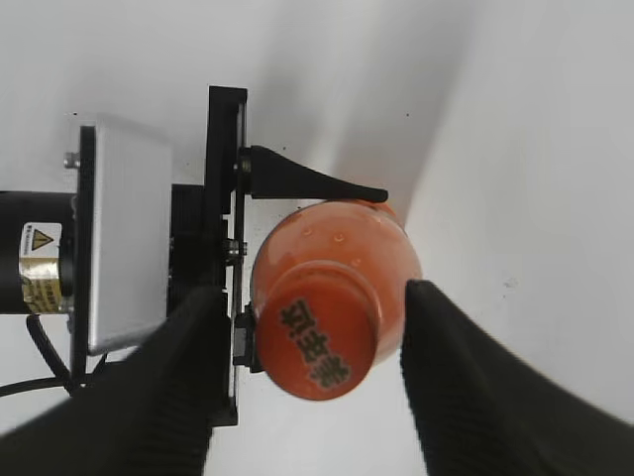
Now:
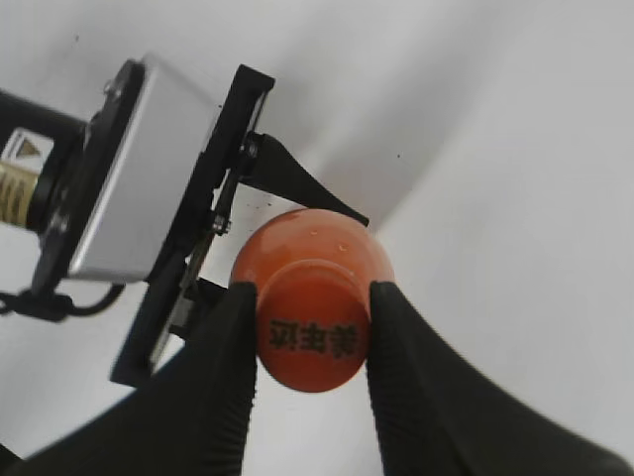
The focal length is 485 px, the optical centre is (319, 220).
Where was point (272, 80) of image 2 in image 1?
[245, 91]
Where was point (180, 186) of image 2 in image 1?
[166, 230]
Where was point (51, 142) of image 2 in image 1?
[58, 225]
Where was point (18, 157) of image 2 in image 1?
[34, 248]
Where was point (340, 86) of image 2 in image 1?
[325, 70]
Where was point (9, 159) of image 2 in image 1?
[27, 253]
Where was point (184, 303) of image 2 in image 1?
[238, 333]
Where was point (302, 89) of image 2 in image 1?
[291, 87]
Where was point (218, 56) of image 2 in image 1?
[203, 85]
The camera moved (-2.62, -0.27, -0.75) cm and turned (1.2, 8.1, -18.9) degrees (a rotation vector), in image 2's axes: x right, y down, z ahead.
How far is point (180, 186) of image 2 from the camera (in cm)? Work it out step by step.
Same point in image 1: (166, 230)
Lens distortion: small
Without the rotation = (166, 230) rotated by (-1.2, -8.1, 18.9) degrees = (92, 176)
Shift in x = 92 - 180 = -88 px
Pixels from centre = 92 - 319 = -227 px
Depth = (focal length * move right - pixels from centre * move ahead) / shift = (485 * (-2.62) - (-227) * (-0.75)) / (-88) = (-1270.7 - 170.25) / (-88) = -1440.95 / (-88) = 16.4 cm
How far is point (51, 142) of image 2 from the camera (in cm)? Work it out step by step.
Same point in image 1: (58, 225)
Lens distortion: small
Without the rotation = (58, 225) rotated by (-1.2, -8.1, 18.9) degrees = (-24, 131)
Shift in x = -24 - 51 = -75 px
Pixels from centre = -24 - 319 = -343 px
Depth = (focal length * move right - pixels from centre * move ahead) / shift = (485 * (-2.62) - (-343) * (-0.75)) / (-75) = (-1270.7 - 257.25) / (-75) = -1527.95 / (-75) = 20.4 cm
